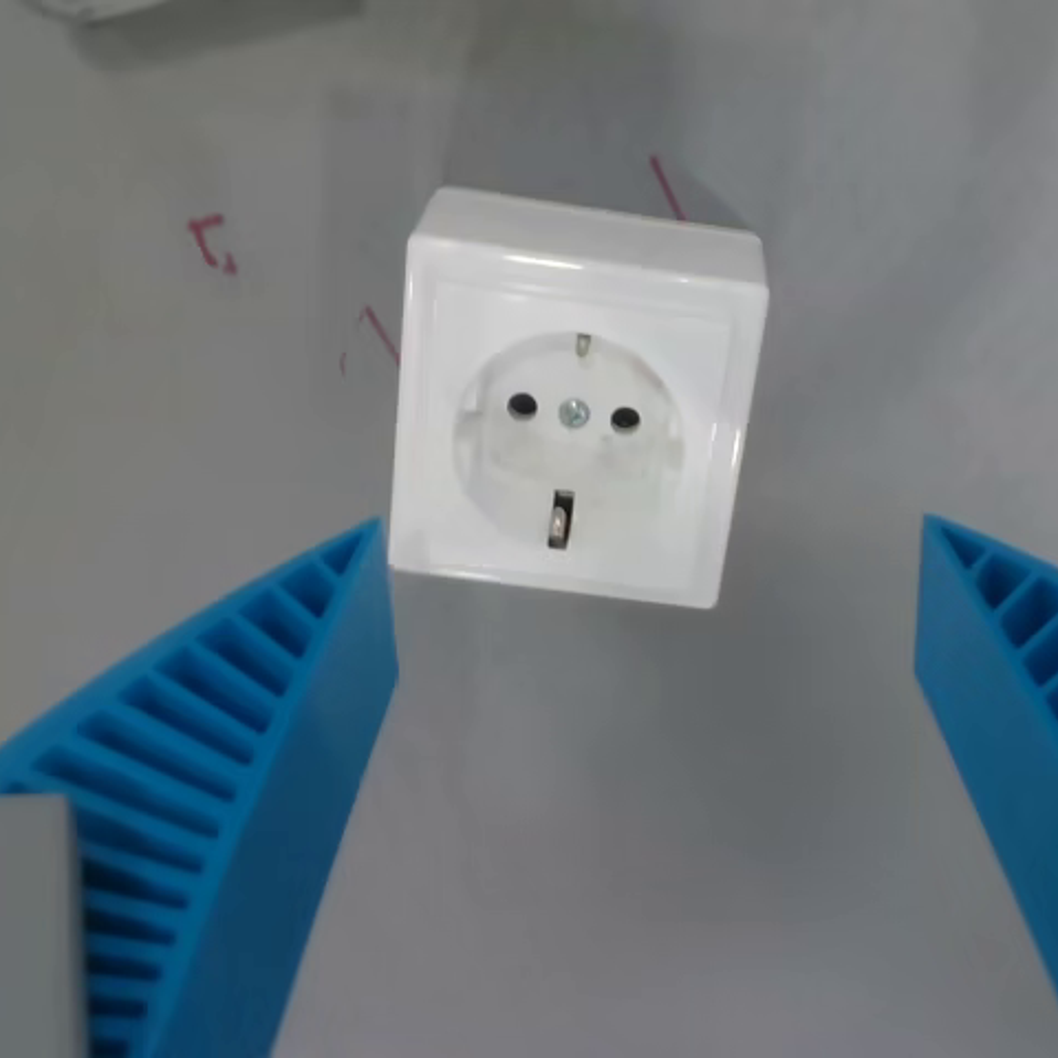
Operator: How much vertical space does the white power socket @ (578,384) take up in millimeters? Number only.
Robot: 49
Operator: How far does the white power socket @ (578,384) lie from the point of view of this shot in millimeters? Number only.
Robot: 240
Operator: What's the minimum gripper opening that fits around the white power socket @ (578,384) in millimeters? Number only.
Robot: 59
